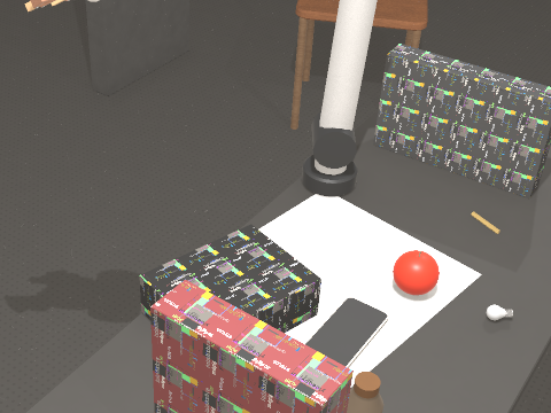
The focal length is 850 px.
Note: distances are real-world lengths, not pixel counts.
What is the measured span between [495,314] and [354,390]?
1.134 ft

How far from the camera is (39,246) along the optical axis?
8.214 feet

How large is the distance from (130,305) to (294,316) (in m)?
1.196

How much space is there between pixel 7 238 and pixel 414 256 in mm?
1605

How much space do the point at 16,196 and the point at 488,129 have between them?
66.54 inches

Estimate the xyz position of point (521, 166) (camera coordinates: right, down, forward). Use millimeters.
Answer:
(429, -69, 1503)

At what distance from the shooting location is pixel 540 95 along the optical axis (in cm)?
143.5

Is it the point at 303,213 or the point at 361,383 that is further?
the point at 303,213

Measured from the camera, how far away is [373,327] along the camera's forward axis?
1.224 metres

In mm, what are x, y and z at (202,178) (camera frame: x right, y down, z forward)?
(-242, -94, 2838)

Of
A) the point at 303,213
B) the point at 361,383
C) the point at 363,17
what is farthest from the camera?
the point at 303,213

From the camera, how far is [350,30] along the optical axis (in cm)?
133.1

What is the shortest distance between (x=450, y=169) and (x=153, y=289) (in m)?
0.663

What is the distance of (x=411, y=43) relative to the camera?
287.9cm

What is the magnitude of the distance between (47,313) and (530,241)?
135.9 centimetres

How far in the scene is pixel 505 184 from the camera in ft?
5.040

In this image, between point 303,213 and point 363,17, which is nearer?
point 363,17

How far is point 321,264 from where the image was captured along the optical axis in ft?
4.411

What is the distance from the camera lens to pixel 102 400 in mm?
1095

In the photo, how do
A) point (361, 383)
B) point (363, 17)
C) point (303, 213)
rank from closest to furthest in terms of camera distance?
point (361, 383) → point (363, 17) → point (303, 213)

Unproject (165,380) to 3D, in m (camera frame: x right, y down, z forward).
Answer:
(-0.116, 0.183, 0.896)

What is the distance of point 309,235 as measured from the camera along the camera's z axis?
1.402m
